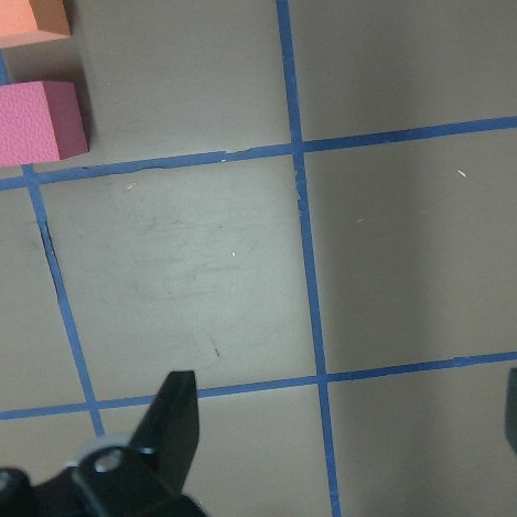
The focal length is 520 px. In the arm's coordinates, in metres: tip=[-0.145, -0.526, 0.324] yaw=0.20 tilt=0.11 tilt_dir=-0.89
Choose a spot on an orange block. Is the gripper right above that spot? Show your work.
Orange block: at (7, 13)
Spot straight below the gripper: (316, 186)
Gap right in the picture ≈ -0.224 m
Gap up in the picture ≈ 0.143 m
Picture right, in the arm's axes = (cos(yaw), sin(yaw)) = (cos(0.20), sin(0.20)) = (0.980, 0.199)
Picture up, in the arm's axes = (-sin(yaw), cos(yaw)) = (-0.199, 0.980)
Move = gap right × picture right + gap up × picture up = -0.224 × (0.980, 0.199) + 0.143 × (-0.199, 0.980) = (-0.248, 0.096) m
New position = tip + move = (-0.145, -0.526) + (-0.248, 0.096) = (-0.393, -0.430) m
Length of the move = √((-0.248)² + 0.096²) = 0.266 m
Lined up (within 0.02 m)? 0.266 ≥ 0.02, so no
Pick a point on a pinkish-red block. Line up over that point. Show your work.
Pinkish-red block: at (25, 124)
Spot straight below the gripper: (316, 186)
Gap right in the picture ≈ -0.220 m
Gap up in the picture ≈ 0.065 m
Picture right, in the arm's axes = (cos(yaw), sin(yaw)) = (cos(0.20), sin(0.20)) = (0.980, 0.199)
Picture up, in the arm's axes = (-sin(yaw), cos(yaw)) = (-0.199, 0.980)
Move = gap right × picture right + gap up × picture up = -0.220 × (0.980, 0.199) + 0.065 × (-0.199, 0.980) = (-0.229, 0.020) m
New position = tip + move = (-0.145, -0.526) + (-0.229, 0.020) = (-0.374, -0.506) m
Length of the move = √((-0.229)² + 0.020²) = 0.230 m
Already lined up (within 0.02 m)? 0.230 ≥ 0.02, so no
